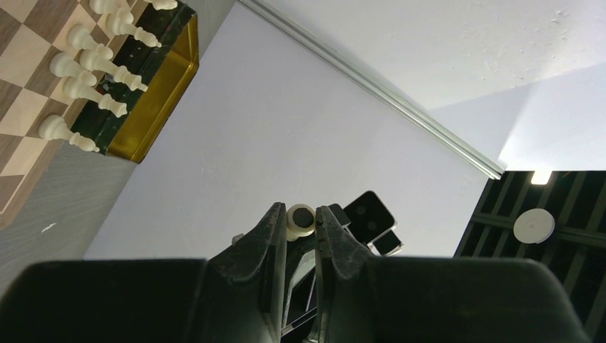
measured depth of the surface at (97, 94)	22.9 cm
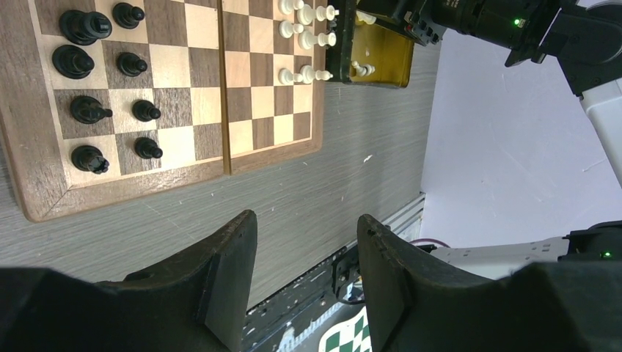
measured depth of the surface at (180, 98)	25.0 cm
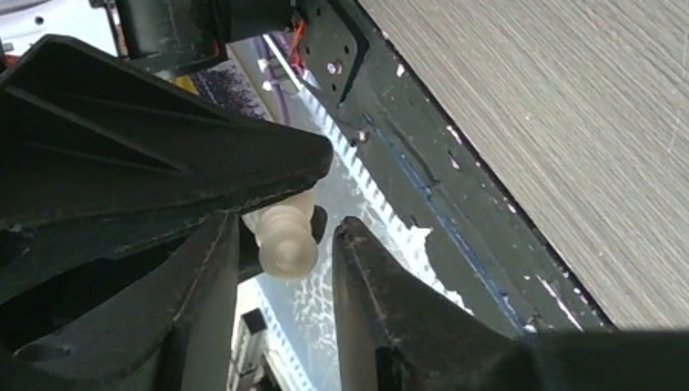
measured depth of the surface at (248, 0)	46.5 cm
